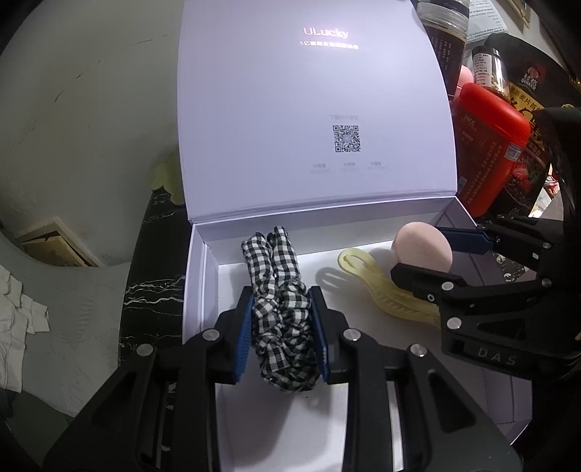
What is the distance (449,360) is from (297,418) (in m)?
0.128

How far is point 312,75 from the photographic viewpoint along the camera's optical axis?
0.123 m

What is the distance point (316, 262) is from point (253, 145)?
4.13 inches

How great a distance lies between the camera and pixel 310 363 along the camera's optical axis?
3.54 inches

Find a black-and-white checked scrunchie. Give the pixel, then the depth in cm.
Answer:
[280,290], 10.7 cm

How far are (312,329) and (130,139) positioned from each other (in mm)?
404

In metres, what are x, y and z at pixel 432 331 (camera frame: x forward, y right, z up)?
(0.139, 0.121, -0.080)

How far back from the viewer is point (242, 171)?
0.136 metres

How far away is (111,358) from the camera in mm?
343

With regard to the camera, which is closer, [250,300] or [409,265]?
[250,300]

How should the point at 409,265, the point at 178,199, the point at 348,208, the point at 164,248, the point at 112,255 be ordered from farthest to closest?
the point at 112,255 → the point at 178,199 → the point at 164,248 → the point at 348,208 → the point at 409,265

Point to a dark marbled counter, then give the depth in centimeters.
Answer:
(152, 290), 17.4 centimeters

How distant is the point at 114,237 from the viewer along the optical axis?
47.9 centimetres

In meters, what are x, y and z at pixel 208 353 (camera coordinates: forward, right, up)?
(0.067, -0.026, -0.042)

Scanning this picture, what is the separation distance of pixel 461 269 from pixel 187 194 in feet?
0.763

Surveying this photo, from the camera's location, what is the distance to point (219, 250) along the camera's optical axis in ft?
0.549

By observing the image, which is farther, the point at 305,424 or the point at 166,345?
the point at 166,345

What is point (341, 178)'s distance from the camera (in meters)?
0.143

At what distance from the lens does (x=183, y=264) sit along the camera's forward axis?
0.191 metres
